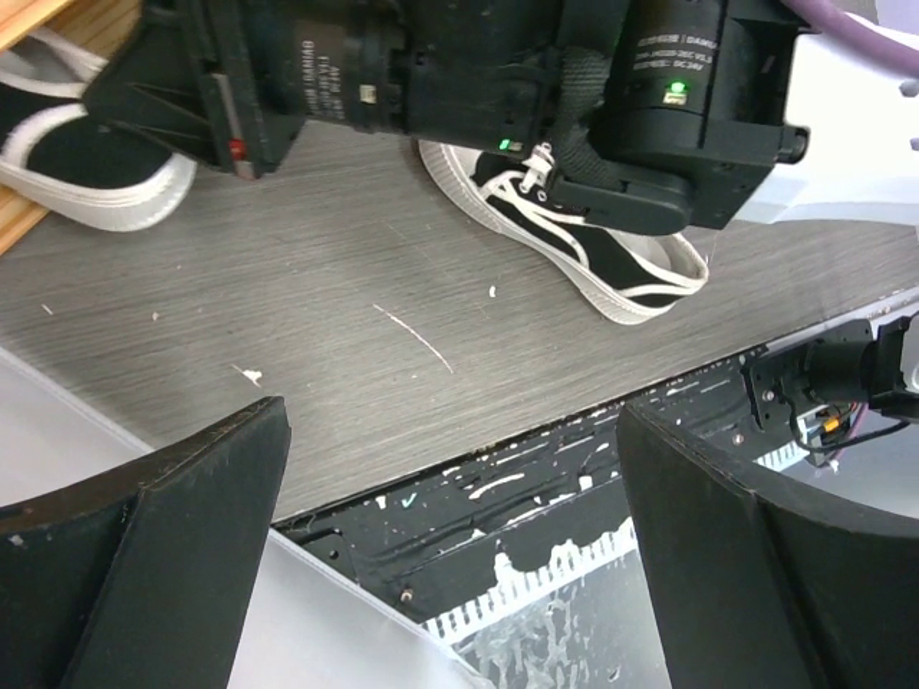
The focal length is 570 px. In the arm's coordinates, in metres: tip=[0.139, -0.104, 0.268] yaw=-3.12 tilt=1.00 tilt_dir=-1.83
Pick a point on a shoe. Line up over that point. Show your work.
Shoe: pixel (633, 276)
Going straight down, the gripper lands at: (303, 389)
Offset right in the picture: about 0.231 m
Offset up in the picture: about 0.088 m
Picture right, in the arm's axes = (cos(yaw), sin(yaw)) = (cos(-3.12), sin(-3.12)) = (-1.000, -0.022)
Picture up, in the arm's axes = (-sin(yaw), cos(yaw)) = (0.022, -1.000)
Move = offset right * picture right + offset up * picture up = 0.231 * (-1.000, -0.022) + 0.088 * (0.022, -1.000) = (-0.229, -0.093) m
Target = tip + move = (0.139, -0.104) + (-0.229, -0.093) = (-0.090, -0.197) m
Length of the move = sqrt((-0.229)^2 + (-0.093)^2) = 0.247 m
Lined up before moving (within 0.02 m)? 0.247 >= 0.02, so no
